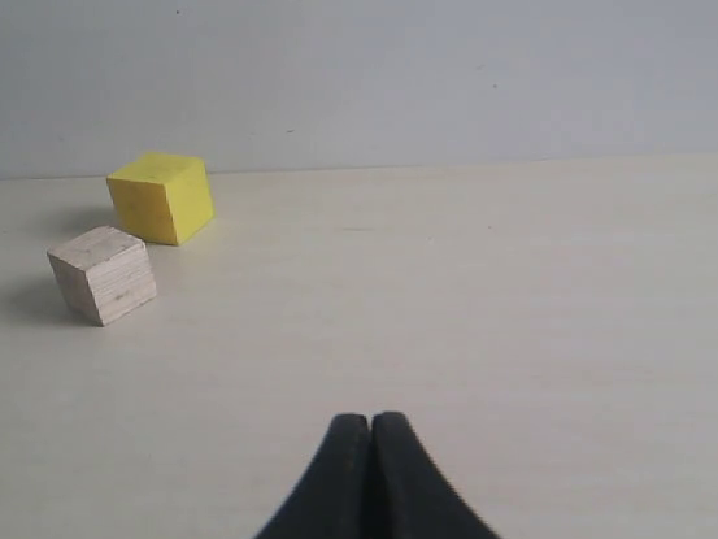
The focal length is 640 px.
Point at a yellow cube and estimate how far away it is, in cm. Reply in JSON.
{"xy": [160, 194], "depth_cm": 54.4}
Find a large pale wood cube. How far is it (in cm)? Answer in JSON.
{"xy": [101, 268], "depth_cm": 45.6}
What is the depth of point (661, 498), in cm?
32.2
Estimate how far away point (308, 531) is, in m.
0.078
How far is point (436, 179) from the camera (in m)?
0.653
